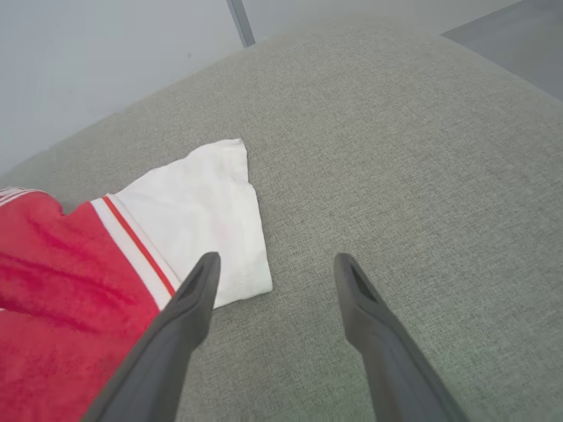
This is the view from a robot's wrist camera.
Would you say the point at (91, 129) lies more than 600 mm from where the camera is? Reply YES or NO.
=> NO
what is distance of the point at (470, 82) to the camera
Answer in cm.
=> 24.4
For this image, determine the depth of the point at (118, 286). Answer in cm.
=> 16.8
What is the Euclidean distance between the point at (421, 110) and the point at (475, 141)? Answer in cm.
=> 4.8
